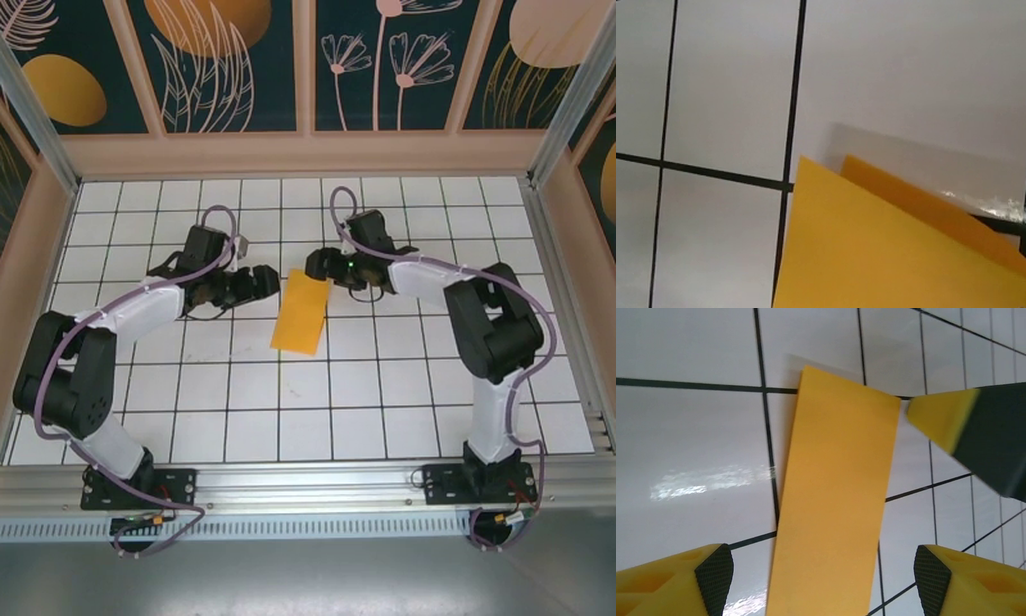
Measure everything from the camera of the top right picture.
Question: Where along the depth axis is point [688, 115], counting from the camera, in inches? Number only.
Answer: 9.4

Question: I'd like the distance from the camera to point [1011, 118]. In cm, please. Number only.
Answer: 12.4

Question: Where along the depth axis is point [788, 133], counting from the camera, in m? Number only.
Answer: 0.187

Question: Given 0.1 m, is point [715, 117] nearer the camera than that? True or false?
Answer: False.

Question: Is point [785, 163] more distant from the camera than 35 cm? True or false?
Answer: False.

